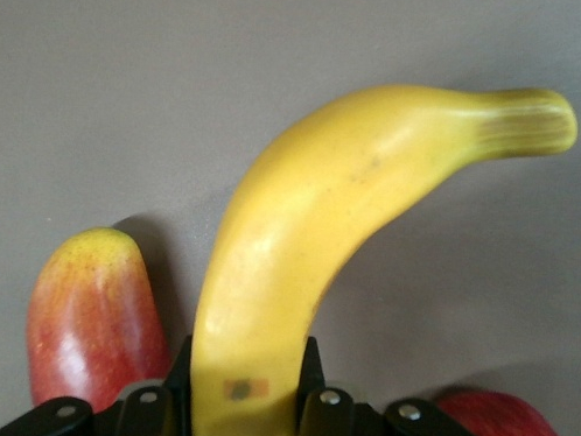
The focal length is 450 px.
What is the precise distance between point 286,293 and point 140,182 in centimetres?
15.6

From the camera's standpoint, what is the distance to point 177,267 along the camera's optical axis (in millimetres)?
243

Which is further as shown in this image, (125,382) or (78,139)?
(78,139)

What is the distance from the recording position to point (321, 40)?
221 mm

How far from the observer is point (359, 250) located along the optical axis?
227 mm

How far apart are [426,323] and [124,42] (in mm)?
214

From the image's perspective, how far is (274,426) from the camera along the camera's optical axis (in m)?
0.120

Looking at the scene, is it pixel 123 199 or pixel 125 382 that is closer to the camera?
pixel 125 382

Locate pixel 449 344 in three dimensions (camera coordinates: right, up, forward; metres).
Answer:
(0.078, -0.062, 0.225)

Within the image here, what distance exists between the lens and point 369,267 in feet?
0.746

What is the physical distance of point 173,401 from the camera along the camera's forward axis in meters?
0.119

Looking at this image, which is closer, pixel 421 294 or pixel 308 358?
pixel 308 358

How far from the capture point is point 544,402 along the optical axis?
0.723 ft

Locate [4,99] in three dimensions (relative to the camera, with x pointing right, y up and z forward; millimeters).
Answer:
(-164, 68, 251)

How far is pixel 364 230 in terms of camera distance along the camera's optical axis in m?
0.117

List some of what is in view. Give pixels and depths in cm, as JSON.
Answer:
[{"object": "curved yellow banana", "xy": [298, 260], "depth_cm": 11.3}]

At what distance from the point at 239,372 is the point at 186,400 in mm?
22

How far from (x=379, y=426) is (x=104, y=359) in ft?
0.442
